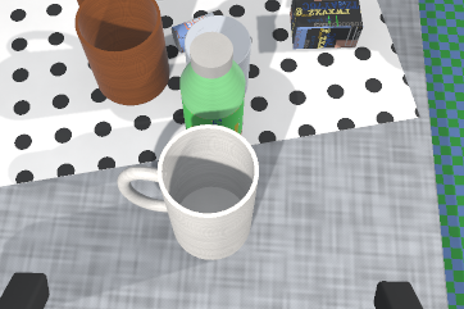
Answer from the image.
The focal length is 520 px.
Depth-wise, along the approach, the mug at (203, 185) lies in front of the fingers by 28.8 cm.
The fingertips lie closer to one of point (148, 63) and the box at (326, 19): point (148, 63).
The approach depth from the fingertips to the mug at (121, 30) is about 39.4 cm.
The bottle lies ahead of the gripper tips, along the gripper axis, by 25.0 cm.
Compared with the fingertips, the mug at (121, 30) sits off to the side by 9.2 cm to the left.
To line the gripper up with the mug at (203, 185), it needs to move 1.1 cm to the left.
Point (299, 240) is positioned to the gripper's right.
